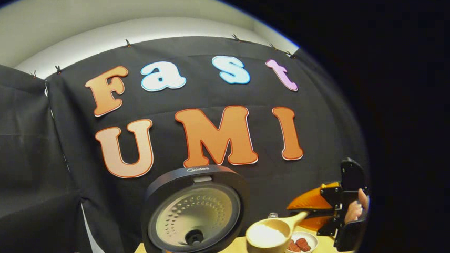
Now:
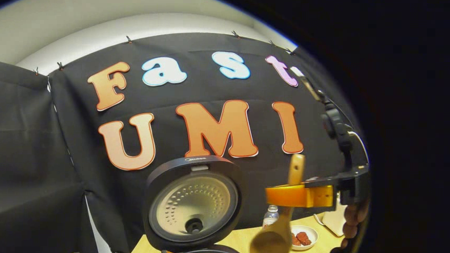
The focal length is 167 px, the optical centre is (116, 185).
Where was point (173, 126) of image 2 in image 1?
[171, 132]
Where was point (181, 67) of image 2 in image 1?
[180, 72]
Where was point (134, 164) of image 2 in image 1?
[132, 172]
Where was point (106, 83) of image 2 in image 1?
[104, 88]
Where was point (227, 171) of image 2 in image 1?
[231, 182]
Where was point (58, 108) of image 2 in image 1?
[55, 113]
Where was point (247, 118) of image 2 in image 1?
[247, 125]
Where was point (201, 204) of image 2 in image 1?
[203, 216]
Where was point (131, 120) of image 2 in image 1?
[129, 127]
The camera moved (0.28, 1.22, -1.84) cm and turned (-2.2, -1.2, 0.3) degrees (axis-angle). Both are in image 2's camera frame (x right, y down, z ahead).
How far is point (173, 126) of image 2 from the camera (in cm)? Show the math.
Same point in image 1: (171, 132)
Lens distortion: too large to triangulate
Estimated depth ≈ 71.7 cm
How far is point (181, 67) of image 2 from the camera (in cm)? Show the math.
Same point in image 1: (180, 72)
Lens distortion: too large to triangulate
Estimated depth ≈ 61.1 cm
